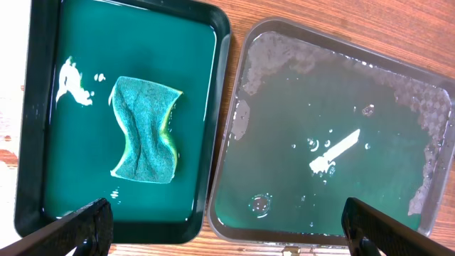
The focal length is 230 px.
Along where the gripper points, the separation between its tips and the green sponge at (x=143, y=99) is 6.4 inches.
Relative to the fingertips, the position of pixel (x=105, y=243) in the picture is lower.
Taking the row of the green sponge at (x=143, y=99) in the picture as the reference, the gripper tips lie below it.
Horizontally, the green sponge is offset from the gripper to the left.
